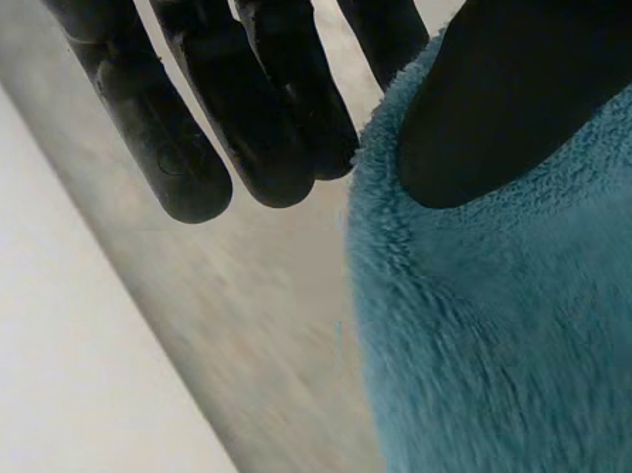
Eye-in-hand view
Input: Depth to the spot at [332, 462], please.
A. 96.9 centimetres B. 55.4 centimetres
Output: B
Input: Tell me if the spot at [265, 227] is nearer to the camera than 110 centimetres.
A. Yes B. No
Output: A
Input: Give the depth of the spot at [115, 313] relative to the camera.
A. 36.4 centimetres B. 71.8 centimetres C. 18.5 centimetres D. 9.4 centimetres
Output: B
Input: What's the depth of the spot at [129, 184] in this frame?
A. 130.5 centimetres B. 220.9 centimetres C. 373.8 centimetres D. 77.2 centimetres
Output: D
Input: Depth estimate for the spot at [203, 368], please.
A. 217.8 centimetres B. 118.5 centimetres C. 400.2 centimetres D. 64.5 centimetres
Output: D
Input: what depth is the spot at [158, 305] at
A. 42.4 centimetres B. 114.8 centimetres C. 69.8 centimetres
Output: C
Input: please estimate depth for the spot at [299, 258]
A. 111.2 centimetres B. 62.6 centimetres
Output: B
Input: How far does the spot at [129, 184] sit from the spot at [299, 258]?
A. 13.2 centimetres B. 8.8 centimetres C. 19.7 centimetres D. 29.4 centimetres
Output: D
